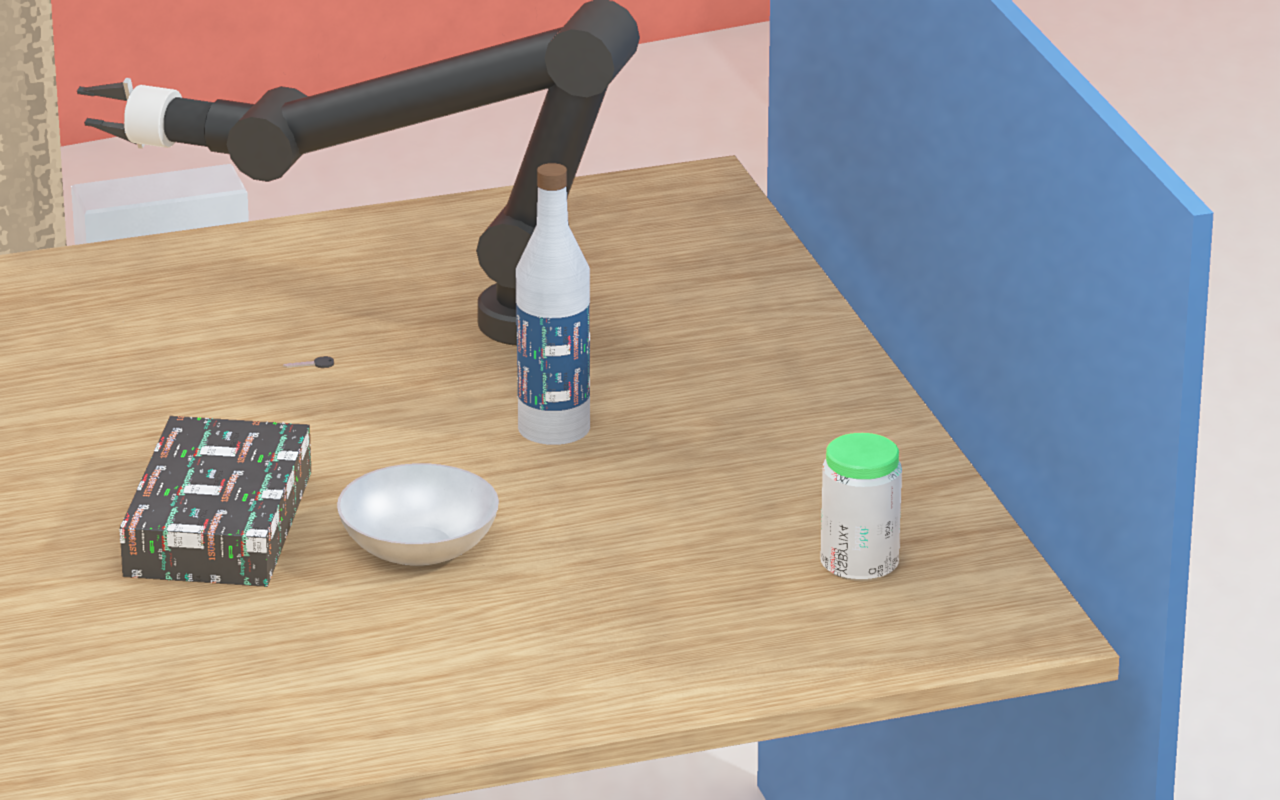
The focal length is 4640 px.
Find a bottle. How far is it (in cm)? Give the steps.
Pixel: (553, 323)
Edges: (516, 304), (589, 304)
Size in pixels = 589 - 516 = 73 px
Actual size: about 7.5 cm
Depth = focal length * actual size / size in pixels = 4640 * 7.5 / 73 = 476.7 cm
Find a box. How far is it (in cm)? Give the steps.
Pixel: (216, 501)
Edges: (134, 495), (298, 506)
Size in pixels = sqrt((298 - 134)^2 + (506 - 495)^2) = 164 px
Actual size: about 16.8 cm
Depth = focal length * actual size / size in pixels = 4640 * 16.8 / 164 = 475.3 cm
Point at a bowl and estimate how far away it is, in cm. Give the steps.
Pixel: (418, 512)
Edges: (338, 510), (494, 518)
Size in pixels = sqrt((494 - 338)^2 + (518 - 510)^2) = 156 px
Actual size: about 15.8 cm
Depth = focal length * actual size / size in pixels = 4640 * 15.8 / 156 = 469.9 cm
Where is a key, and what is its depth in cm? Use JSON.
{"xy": [316, 362], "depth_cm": 501.1}
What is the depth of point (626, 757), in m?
4.374
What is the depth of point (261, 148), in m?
5.039
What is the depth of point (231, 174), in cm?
641.2
